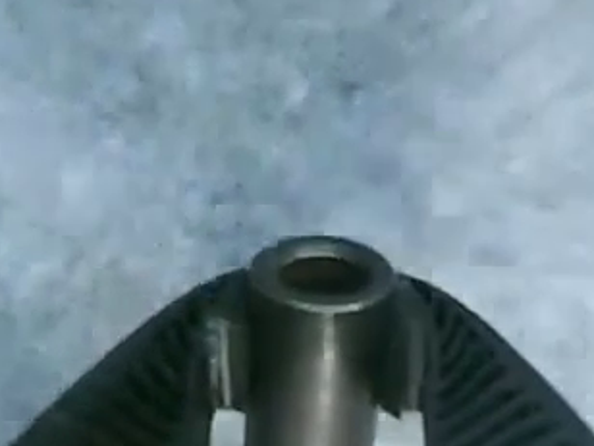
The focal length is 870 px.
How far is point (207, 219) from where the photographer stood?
0.452 feet

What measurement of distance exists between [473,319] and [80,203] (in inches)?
2.49

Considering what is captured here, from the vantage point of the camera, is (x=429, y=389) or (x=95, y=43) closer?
(x=429, y=389)

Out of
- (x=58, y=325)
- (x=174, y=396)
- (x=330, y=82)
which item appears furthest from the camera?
(x=58, y=325)

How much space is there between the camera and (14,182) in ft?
0.46

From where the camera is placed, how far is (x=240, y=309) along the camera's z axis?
119 millimetres

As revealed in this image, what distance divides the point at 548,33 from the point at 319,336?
0.168ft

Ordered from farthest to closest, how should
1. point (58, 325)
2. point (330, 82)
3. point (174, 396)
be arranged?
1. point (58, 325)
2. point (330, 82)
3. point (174, 396)

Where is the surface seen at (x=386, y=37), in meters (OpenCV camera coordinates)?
(0.012, -0.026, 0.119)

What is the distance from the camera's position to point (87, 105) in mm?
130

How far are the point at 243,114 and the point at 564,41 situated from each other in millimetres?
47

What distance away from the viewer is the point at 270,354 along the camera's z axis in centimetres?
11.6

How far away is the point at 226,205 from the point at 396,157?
2.7 cm

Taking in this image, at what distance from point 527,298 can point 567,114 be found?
0.106 ft

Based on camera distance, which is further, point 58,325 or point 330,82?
point 58,325

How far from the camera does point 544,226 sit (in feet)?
0.43

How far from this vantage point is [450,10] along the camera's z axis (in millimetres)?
115

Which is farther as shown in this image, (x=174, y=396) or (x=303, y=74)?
(x=303, y=74)

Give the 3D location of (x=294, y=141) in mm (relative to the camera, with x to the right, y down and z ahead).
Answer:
(0, -12, 129)

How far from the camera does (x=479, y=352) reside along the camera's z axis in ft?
0.36

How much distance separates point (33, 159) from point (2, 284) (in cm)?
2.4

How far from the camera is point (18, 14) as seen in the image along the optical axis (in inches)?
4.91

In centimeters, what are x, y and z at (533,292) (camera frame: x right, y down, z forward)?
(3.8, 1.1, 13.7)
